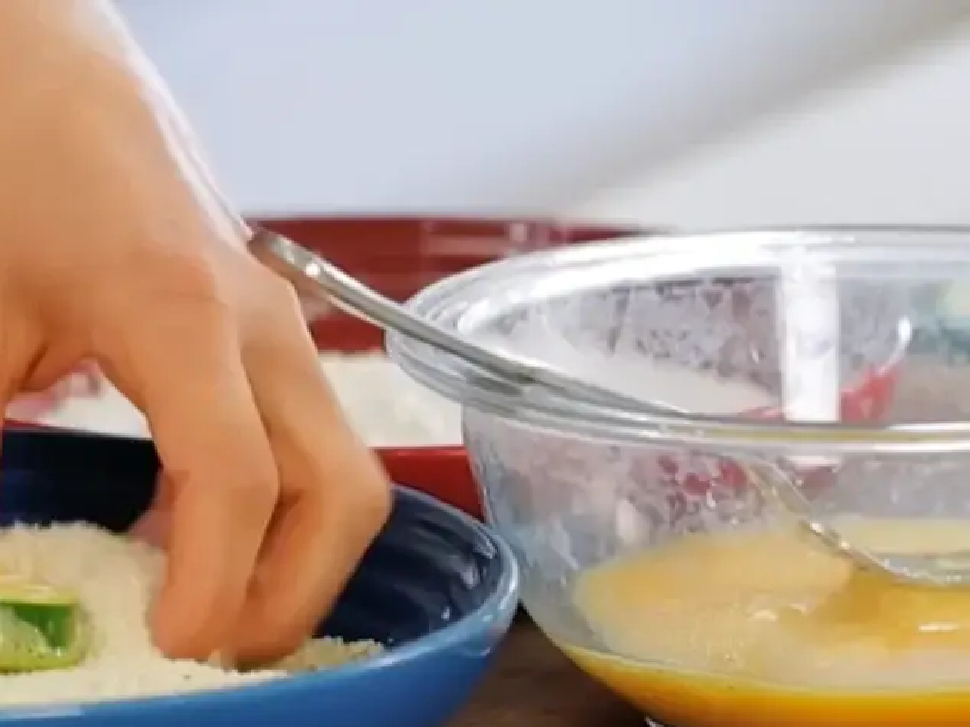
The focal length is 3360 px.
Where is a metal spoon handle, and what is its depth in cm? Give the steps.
Pixel: (417, 326)
Edge pixels: (249, 245), (658, 408)
Size in the image = √((658 - 249)² + (408 - 245)²) = 440 px
True size ≈ 9.9 cm
Distance from the camera = focal length · true size / size in the image = 3360 · 9.9 / 440 = 75.6 cm
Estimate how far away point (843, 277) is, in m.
0.874
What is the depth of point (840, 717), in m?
0.713
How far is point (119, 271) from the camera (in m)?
0.751
